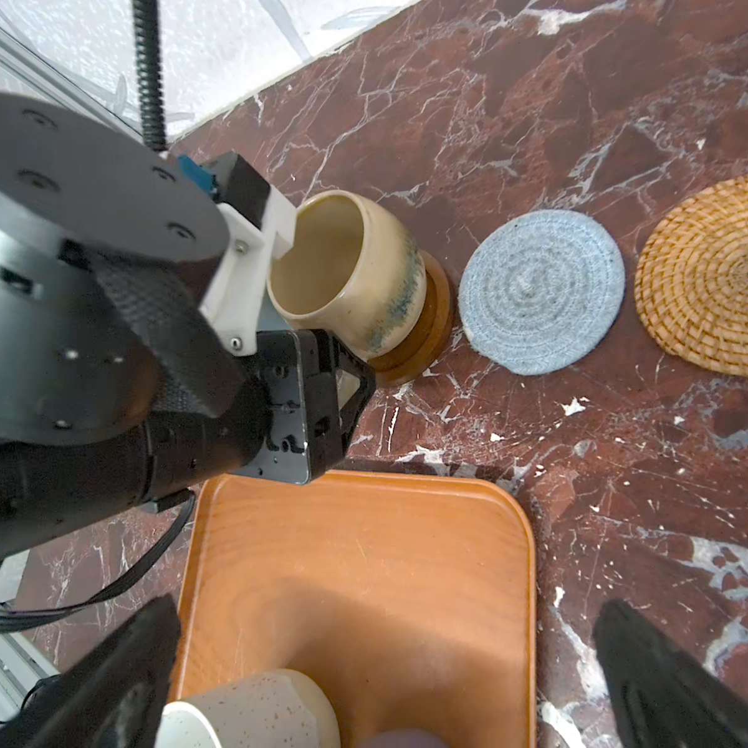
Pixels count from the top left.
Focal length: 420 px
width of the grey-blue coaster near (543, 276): 10.6 centimetres
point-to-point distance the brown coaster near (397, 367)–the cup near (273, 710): 21.3 centimetres
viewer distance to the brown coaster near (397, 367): 31.5 centimetres
